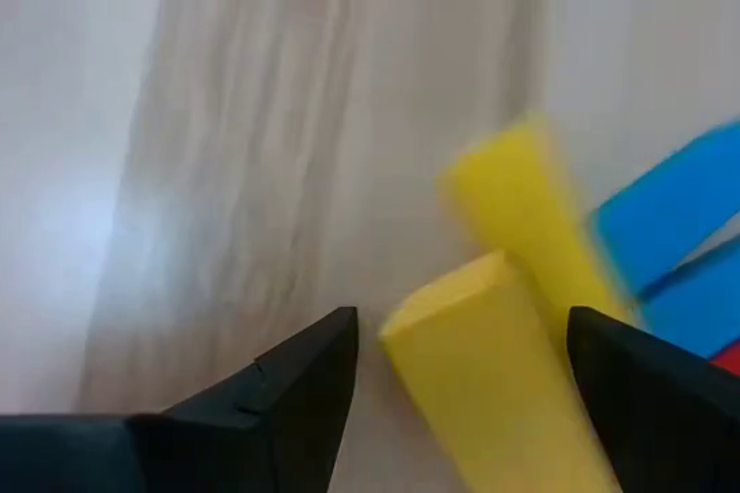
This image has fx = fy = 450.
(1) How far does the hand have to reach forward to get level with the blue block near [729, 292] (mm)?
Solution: That'd be 18 mm.
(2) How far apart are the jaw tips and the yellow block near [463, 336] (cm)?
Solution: I'd put it at 2.1 cm.
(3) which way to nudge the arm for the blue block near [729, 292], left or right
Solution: Confirmed: right.
